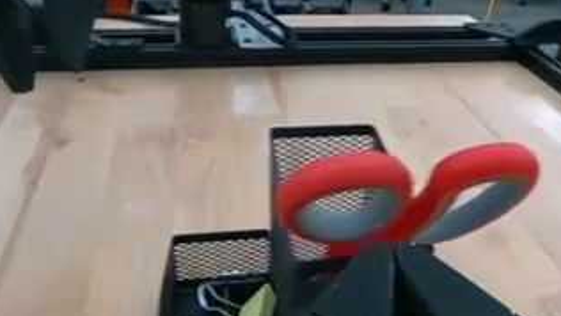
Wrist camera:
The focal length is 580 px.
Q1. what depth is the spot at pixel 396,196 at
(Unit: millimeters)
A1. approx. 157mm

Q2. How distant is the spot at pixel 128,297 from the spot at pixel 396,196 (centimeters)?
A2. approx. 21.3cm

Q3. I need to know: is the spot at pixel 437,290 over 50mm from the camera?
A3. yes

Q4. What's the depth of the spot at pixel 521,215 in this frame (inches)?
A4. approx. 15.4in

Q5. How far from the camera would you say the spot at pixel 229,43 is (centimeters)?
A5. approx. 62.0cm

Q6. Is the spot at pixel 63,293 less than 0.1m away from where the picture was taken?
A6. no

